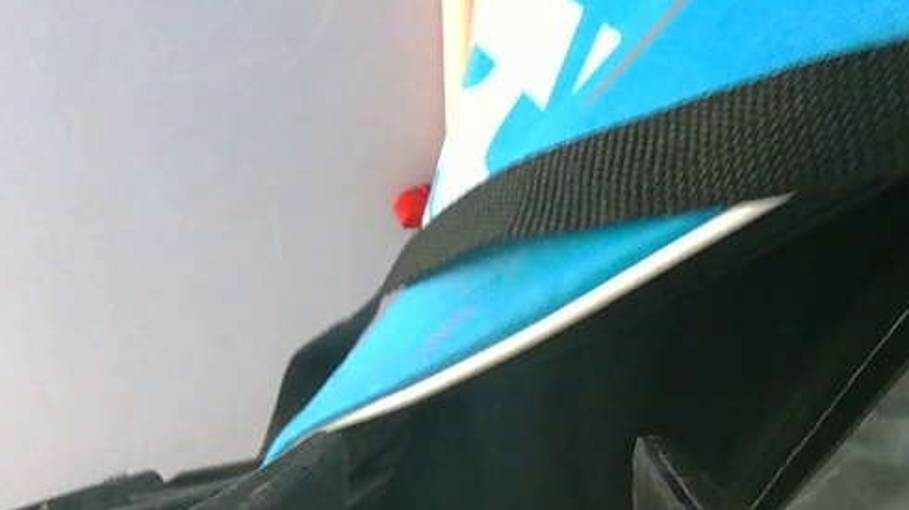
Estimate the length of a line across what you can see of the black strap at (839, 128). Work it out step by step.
Real span: about 1.7 cm
Endpoints: (822, 62), (855, 185)
Span in pixels = sqrt((855 - 822)^2 + (185 - 62)^2) = 127 px
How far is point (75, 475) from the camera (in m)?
0.689
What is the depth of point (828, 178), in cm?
10.7
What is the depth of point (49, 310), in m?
0.588
